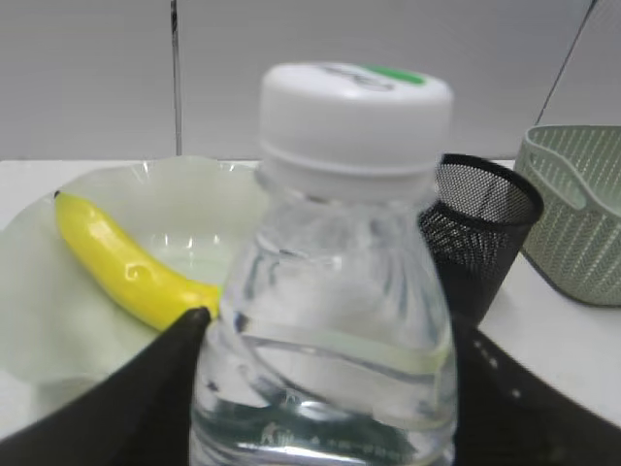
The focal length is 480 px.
> Teleop check — nudging the hand 20 cm forward, would it still be short of the banana @ (149, 290)? Return JSON.
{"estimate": false}
> to reach the banana @ (149, 290) do the jaws go right? Return JSON.
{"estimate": false}
